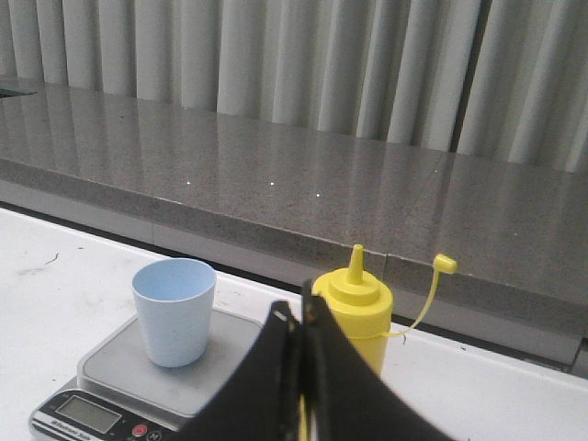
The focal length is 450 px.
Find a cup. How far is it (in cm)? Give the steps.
Position in the image: (172, 288)
Edge pixels: (174, 258), (174, 367)
Size in the image = 367 − 258 = 109 px
True size ≈ 10.2 cm
Distance = focal length × true size / size in the image = 450 × 10.2 / 109 = 42.1 cm
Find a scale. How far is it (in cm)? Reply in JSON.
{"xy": [123, 397], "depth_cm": 40.1}
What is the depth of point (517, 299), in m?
0.515
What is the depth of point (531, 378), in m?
0.514
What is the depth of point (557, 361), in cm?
53.5
